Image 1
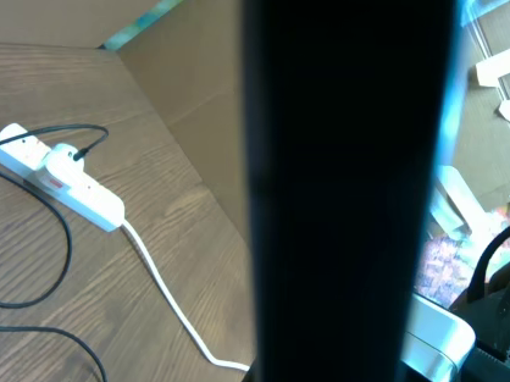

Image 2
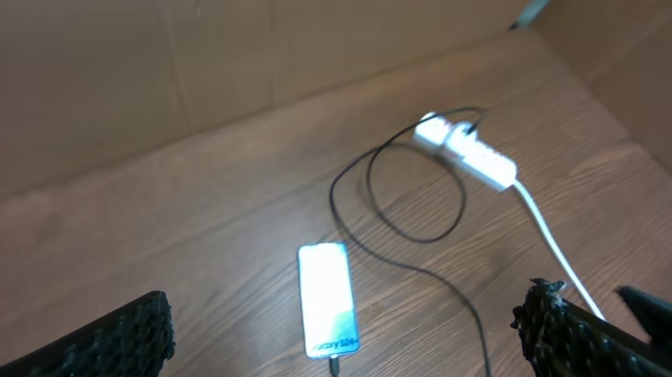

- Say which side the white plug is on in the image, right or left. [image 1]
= left
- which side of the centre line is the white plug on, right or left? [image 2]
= right
